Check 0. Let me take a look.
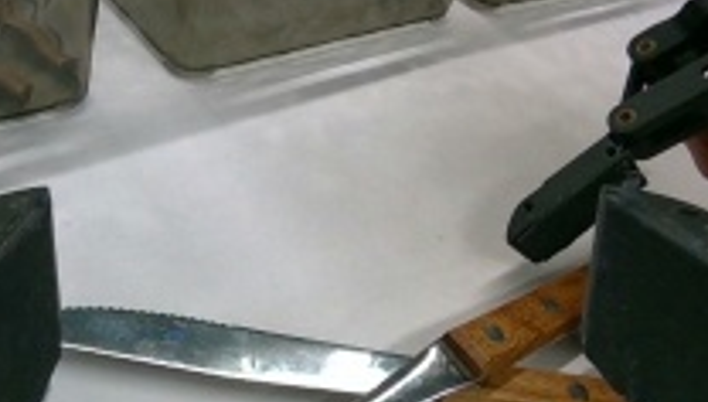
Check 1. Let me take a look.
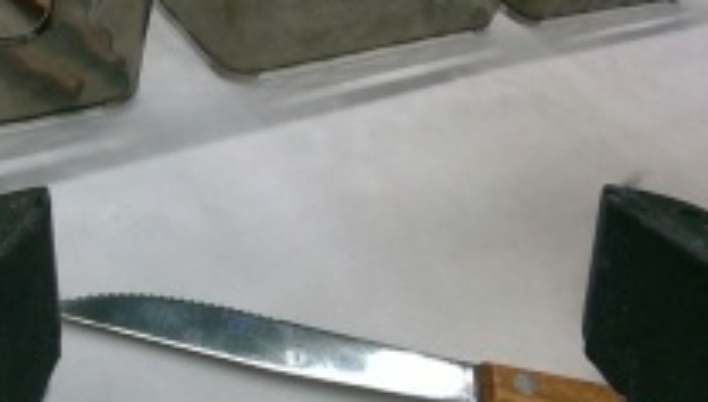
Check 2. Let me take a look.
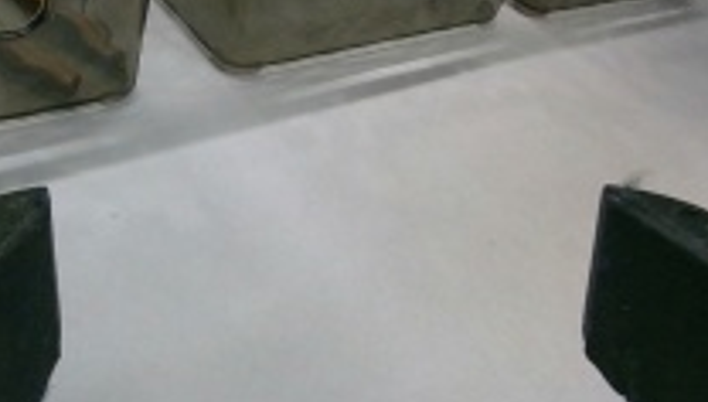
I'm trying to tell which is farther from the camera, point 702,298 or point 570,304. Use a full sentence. Checking point 702,298 against point 570,304, the farther from the camera turns out to be point 570,304.
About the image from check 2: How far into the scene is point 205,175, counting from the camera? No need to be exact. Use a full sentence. Point 205,175 has a depth from the camera of 0.21 m.
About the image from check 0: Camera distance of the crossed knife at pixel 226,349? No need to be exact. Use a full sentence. The camera is separated from the crossed knife at pixel 226,349 by 0.18 m.
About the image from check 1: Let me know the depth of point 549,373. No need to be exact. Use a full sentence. The camera is separated from point 549,373 by 0.20 m.
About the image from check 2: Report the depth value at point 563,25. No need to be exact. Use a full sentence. The distance between the lens and point 563,25 is 0.36 m.
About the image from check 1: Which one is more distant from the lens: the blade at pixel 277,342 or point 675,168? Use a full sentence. Depth comparison of the blade at pixel 277,342 and point 675,168: the farther is point 675,168.
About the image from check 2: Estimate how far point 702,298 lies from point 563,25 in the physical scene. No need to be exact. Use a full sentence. Point 563,25 and point 702,298 are 0.30 m apart.
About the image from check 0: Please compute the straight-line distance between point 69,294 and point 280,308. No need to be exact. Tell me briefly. Straight-line distance, point 69,294 to point 280,308: 0.05 m.
